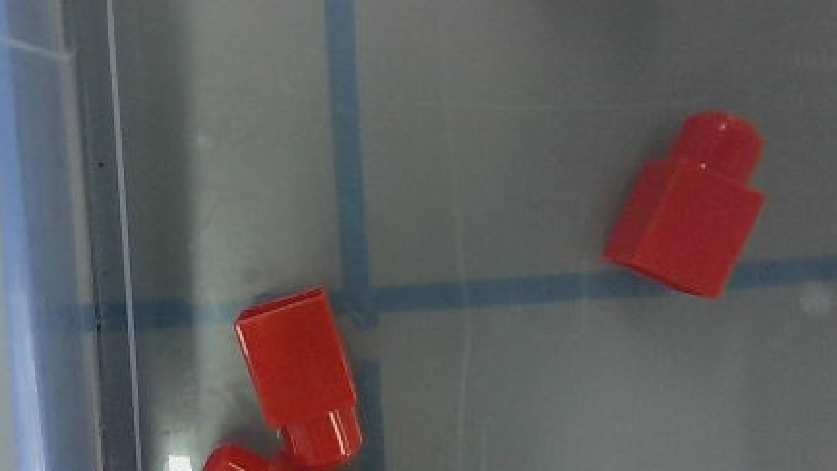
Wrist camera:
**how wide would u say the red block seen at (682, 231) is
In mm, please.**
40

